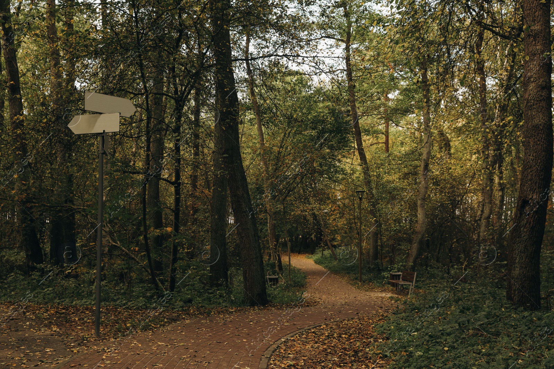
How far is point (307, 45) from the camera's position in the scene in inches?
388

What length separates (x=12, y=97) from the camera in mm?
11430

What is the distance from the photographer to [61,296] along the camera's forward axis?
9.27m

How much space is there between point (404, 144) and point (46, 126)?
20.8 m

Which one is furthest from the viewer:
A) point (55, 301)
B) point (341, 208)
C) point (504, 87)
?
point (341, 208)

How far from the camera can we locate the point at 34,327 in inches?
252

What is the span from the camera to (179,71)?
28.9ft

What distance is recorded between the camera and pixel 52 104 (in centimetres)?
891

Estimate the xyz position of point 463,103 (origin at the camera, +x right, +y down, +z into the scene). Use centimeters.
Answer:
(523, -229, 1060)

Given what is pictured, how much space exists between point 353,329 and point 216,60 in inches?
277

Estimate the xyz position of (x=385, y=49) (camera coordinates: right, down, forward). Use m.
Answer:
(2.57, -3.21, 8.96)

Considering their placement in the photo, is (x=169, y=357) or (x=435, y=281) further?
(x=435, y=281)

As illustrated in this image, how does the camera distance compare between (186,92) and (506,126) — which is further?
(506,126)

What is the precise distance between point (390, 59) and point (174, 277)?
10.4 meters

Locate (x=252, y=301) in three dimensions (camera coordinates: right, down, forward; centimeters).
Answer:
(-64, 310, 1001)

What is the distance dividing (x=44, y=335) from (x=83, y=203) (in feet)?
14.5

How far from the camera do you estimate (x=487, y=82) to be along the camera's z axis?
15305 mm

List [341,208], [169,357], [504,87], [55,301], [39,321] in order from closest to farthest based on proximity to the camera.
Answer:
1. [169,357]
2. [39,321]
3. [55,301]
4. [504,87]
5. [341,208]

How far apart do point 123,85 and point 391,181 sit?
16427mm

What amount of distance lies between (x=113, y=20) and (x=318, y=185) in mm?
15175

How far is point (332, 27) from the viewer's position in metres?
10.5

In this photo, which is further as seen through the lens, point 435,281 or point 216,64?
point 435,281

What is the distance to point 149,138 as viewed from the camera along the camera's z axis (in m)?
7.95
